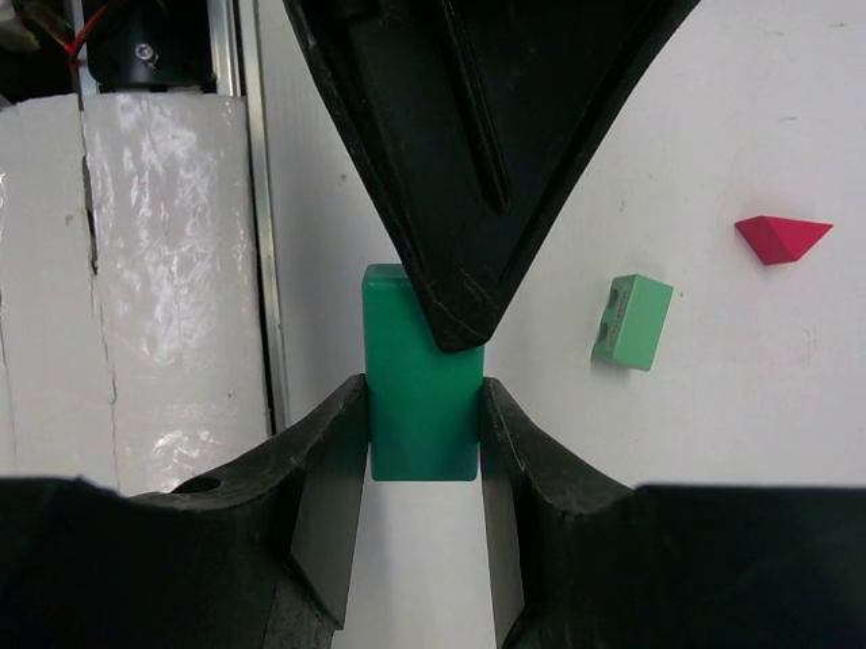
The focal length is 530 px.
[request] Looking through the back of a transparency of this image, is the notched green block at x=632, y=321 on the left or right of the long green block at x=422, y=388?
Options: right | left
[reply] left
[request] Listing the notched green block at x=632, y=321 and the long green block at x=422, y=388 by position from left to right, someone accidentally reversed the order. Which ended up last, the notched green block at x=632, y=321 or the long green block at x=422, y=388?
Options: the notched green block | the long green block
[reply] the long green block
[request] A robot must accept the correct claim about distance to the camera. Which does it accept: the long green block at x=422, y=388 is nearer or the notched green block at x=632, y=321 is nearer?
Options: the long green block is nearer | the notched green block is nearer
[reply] the long green block is nearer
